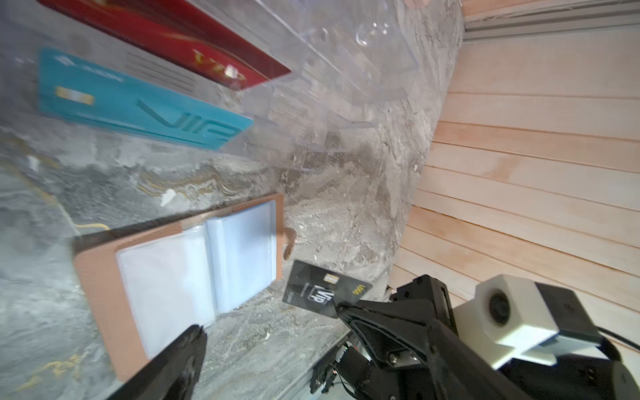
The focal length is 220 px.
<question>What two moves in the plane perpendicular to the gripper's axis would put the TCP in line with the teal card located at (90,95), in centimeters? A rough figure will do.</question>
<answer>10 cm left, 8 cm up</answer>
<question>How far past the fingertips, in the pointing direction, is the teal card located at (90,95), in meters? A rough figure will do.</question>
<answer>0.04 m</answer>
